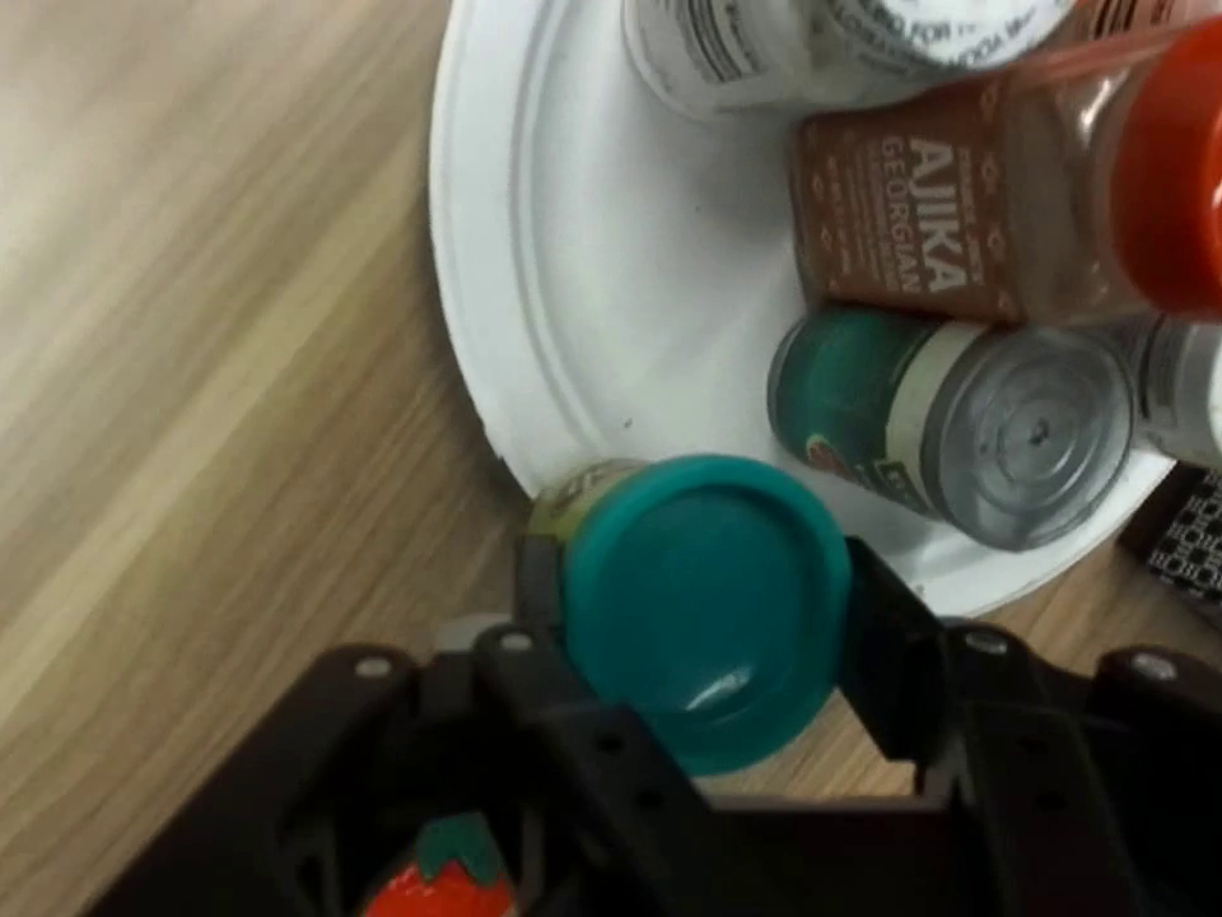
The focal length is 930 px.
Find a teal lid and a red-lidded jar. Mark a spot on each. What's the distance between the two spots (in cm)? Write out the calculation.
Teal lid: pixel (707, 564), depth ~ 15.7 cm
Red-lidded jar: pixel (1092, 186), depth ~ 13.9 cm
Offset in the image plane ~ 7.9 cm
Depth offset = 15.7 - 13.9 = 1.8 cm
Straight-line distance = sqrt(offset in the image plane**2 + depth offset**2) = sqrt(7.9**2 + 1.8**2) = 8.1 cm
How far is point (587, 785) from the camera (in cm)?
8.9
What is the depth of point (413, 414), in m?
0.212
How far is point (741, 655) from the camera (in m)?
0.159
